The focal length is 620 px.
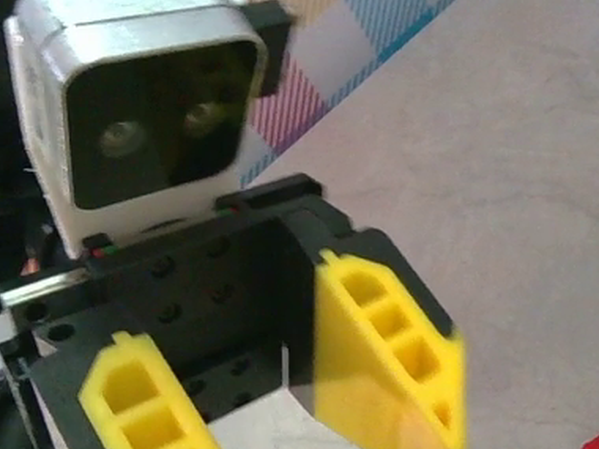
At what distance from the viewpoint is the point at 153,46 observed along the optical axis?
0.12 metres

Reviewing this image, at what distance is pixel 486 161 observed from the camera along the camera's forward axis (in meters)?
0.53

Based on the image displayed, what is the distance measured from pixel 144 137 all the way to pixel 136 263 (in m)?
0.03

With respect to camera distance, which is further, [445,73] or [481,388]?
[445,73]

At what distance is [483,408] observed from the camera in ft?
1.24

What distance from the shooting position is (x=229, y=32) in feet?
0.41

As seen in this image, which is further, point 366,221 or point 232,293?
point 366,221

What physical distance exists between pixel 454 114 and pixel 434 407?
491 mm

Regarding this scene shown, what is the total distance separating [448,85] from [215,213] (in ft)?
1.66

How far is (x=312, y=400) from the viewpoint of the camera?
0.618ft

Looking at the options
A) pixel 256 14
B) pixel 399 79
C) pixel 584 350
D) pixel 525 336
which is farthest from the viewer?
pixel 399 79

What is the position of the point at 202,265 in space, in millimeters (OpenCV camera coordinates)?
(-25, 11, 163)

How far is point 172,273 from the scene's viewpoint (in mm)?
159

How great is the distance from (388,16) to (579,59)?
28.5 centimetres

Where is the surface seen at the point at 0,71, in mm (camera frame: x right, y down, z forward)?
(-86, -43, 185)

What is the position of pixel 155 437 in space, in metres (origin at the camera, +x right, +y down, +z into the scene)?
(-0.030, 0.044, 0.125)

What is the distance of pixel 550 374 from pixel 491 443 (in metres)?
0.06

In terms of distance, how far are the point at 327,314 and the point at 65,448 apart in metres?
0.07

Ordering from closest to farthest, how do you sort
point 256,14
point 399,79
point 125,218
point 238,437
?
point 256,14 → point 125,218 → point 238,437 → point 399,79

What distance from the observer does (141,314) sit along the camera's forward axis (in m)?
0.16

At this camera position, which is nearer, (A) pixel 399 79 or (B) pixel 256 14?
(B) pixel 256 14

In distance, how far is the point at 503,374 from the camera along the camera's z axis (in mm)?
384

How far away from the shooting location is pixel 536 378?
370mm
